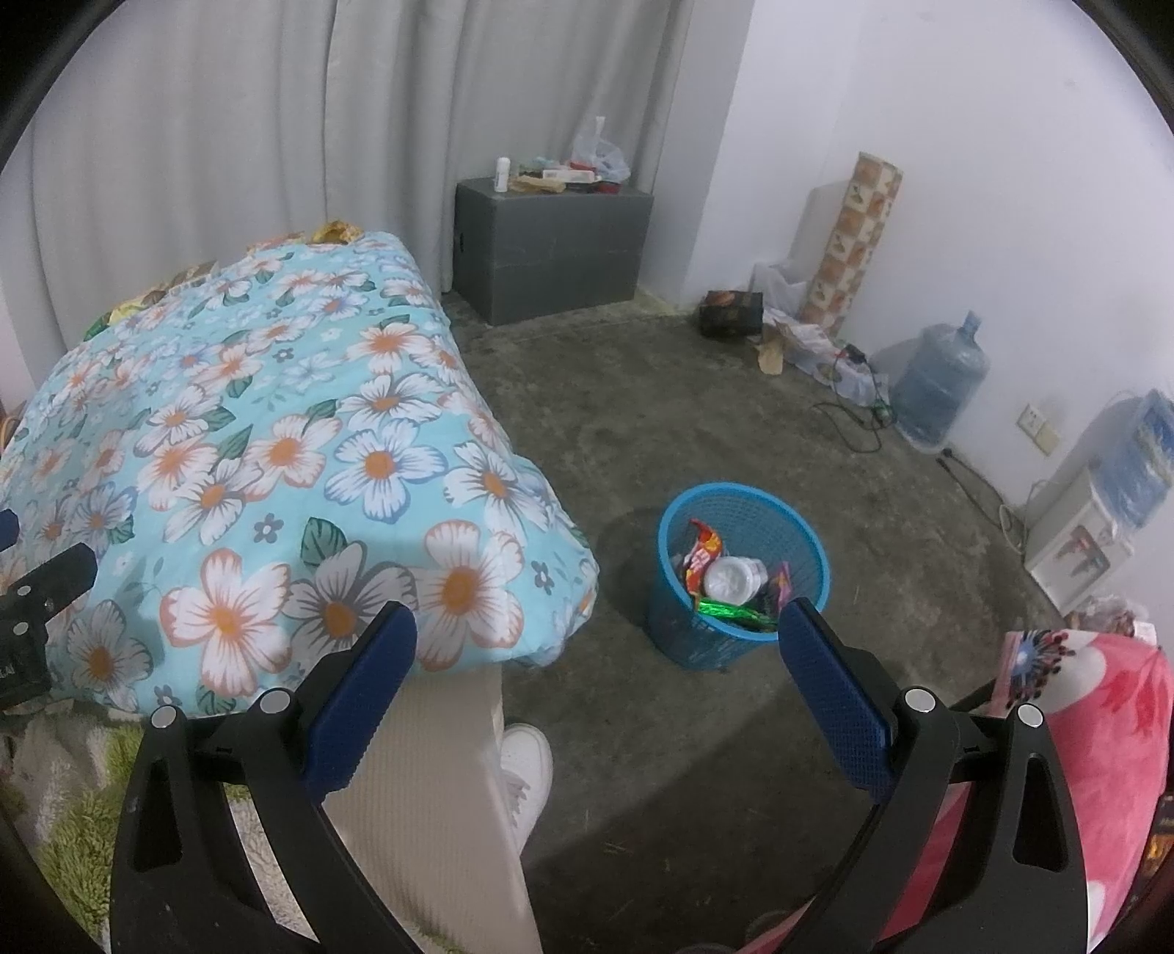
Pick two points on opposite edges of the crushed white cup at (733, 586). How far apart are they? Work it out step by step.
Actual size: about 6.2 cm
Endpoints: (730, 605), (740, 556)
Size in pixels = sqrt((740 - 730)^2 + (605 - 556)^2) = 50 px
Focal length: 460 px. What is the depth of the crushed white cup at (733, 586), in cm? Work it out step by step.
Depth = focal length * actual size / size in pixels = 460 * 6.2 / 50 = 57.0 cm
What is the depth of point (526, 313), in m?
1.29
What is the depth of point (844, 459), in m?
1.09
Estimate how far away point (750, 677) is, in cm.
66.3
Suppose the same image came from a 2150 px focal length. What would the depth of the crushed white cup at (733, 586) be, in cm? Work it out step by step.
Depth = focal length * actual size / size in pixels = 2150 * 6.2 / 50 = 266.6 cm
